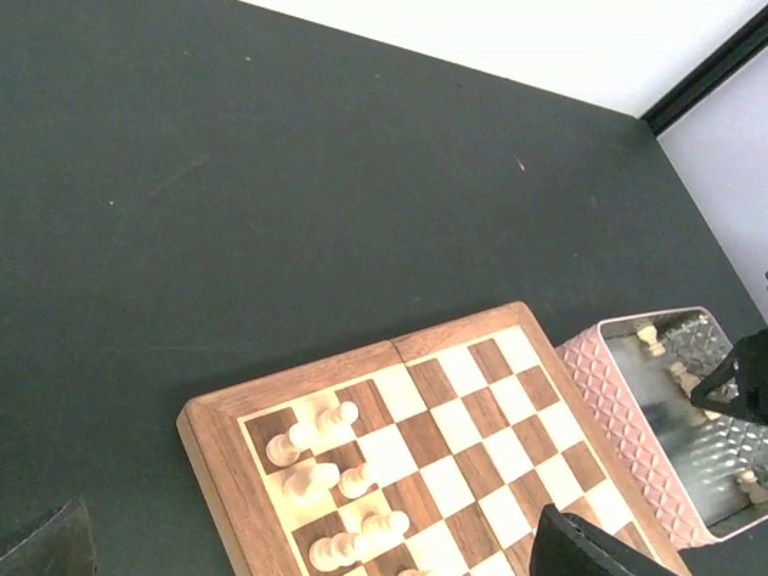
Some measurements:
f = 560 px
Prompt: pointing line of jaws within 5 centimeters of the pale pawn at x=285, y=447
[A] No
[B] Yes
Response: A

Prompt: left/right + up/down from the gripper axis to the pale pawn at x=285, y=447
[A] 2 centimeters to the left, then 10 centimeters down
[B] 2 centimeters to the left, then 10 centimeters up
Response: A

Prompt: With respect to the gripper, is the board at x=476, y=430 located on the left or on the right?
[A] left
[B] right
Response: B

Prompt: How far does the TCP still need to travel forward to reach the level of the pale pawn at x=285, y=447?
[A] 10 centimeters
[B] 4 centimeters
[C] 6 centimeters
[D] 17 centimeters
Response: D

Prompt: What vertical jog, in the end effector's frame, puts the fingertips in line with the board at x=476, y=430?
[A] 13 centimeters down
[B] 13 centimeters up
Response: A

